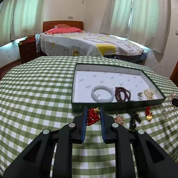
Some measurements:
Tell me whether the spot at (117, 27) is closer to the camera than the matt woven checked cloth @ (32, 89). nope
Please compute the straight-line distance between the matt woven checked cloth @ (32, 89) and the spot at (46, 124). Roughly 14.9 centimetres in a straight line.
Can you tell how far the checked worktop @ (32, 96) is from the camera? It's 22.3 centimetres away.
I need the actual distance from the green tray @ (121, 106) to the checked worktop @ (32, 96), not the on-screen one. Straight line: 26.4 centimetres.
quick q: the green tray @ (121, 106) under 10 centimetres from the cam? nope
